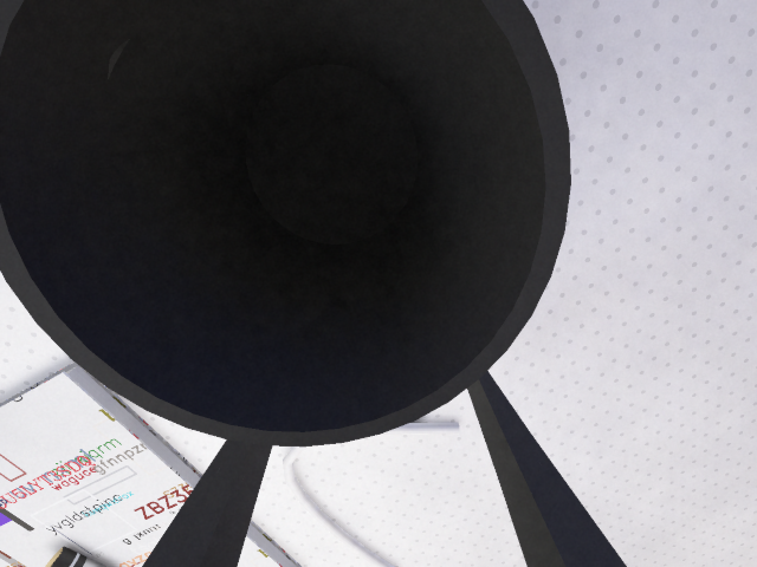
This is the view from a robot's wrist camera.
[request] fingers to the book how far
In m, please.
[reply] 0.152 m.
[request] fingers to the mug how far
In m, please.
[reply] 0.080 m.
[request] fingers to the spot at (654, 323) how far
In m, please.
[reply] 0.132 m.
